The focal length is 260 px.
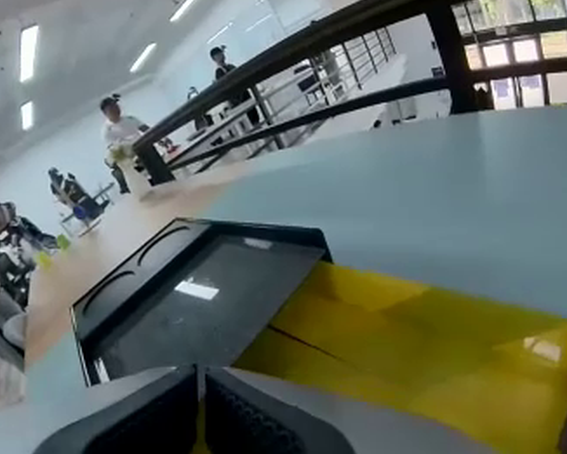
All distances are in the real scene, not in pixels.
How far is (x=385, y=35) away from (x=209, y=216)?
7138 millimetres

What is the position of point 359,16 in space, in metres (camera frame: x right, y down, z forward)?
(0.193, -0.458, 0.519)

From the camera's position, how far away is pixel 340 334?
0.667 feet

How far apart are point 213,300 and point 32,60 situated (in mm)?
4006

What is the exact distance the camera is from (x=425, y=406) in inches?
5.48

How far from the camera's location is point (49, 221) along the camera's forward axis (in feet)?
12.36

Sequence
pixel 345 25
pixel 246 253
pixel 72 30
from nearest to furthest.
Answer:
pixel 246 253 → pixel 345 25 → pixel 72 30

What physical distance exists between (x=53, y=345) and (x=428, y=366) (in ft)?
1.85

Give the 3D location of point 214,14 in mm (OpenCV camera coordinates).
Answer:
(-1108, -4333, 4455)

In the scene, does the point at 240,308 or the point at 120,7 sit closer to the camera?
the point at 240,308

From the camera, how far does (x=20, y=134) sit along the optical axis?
11.053 feet

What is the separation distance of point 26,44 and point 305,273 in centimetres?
375.4

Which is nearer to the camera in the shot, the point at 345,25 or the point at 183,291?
the point at 183,291

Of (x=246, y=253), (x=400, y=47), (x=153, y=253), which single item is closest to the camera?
(x=246, y=253)

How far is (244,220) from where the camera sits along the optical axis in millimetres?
466

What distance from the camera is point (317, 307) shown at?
23.2cm

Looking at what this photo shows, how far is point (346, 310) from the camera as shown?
21.9 centimetres

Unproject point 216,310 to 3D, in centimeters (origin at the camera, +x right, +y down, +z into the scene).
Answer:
(-4.9, 6.5, 19.2)

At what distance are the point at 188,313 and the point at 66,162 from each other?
583.8 centimetres

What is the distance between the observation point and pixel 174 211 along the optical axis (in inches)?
27.86

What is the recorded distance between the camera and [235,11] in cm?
432.9

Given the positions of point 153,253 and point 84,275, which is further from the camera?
point 84,275

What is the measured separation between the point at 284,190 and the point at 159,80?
6.68 meters
